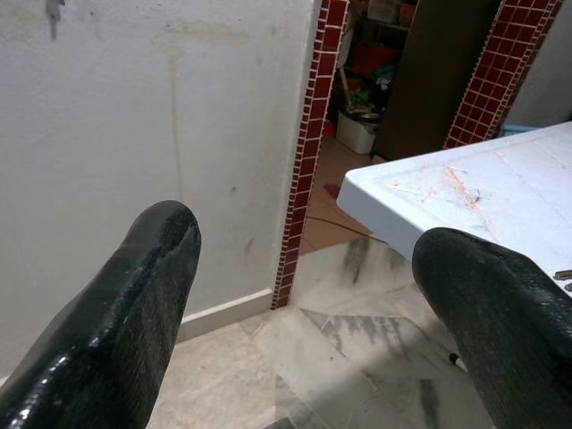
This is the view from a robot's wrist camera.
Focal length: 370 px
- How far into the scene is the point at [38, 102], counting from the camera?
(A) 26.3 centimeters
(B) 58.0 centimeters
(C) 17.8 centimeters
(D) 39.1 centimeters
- B
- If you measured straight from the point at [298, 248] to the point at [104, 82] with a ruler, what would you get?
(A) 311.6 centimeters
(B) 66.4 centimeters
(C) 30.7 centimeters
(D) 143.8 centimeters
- B
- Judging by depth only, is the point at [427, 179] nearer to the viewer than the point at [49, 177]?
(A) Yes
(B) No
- A
